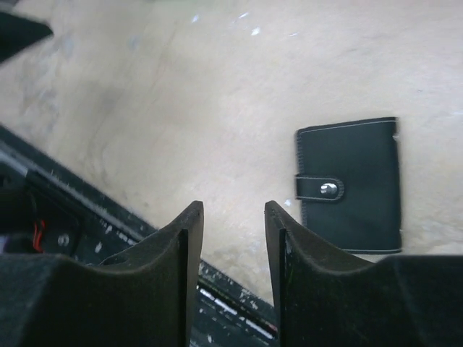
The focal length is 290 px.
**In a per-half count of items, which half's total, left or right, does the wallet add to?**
right

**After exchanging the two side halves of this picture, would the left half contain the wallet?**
yes

